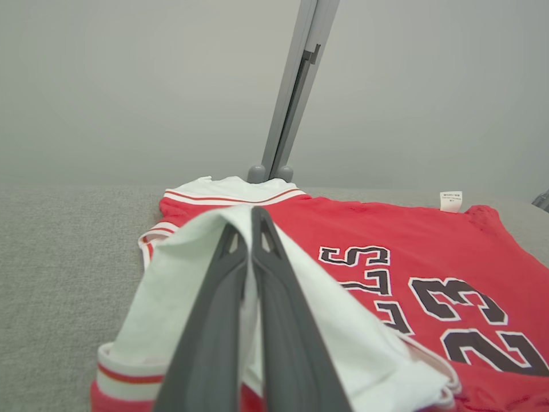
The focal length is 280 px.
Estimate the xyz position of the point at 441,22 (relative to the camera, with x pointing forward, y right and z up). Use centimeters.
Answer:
(55.0, 33.1, 36.4)

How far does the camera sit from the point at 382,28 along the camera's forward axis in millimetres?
528

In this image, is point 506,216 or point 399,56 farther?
point 399,56

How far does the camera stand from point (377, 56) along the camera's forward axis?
55.8 centimetres

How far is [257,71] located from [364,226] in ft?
1.18

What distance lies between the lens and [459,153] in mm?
783

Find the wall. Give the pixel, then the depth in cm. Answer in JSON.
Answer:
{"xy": [63, 86], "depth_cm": 42.3}

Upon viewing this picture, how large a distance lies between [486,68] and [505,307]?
632mm

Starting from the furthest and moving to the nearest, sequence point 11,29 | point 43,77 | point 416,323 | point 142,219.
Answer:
point 43,77 > point 11,29 > point 142,219 > point 416,323

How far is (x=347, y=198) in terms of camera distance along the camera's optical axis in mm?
376

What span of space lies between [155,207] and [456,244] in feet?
1.05

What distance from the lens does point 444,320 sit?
21.7 centimetres

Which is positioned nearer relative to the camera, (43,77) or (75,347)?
(75,347)

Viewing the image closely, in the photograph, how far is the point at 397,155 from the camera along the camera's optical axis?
0.73m

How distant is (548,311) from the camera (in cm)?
25.2

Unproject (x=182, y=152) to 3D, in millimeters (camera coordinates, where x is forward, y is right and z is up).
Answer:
(556, -188, 108)

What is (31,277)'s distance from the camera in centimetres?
17.7

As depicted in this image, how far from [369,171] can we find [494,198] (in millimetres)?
283
